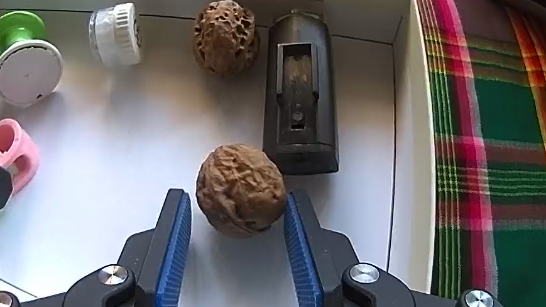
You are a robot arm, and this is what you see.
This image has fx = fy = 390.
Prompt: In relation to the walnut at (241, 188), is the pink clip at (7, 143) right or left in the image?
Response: left

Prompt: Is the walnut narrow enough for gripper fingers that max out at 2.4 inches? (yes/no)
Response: yes

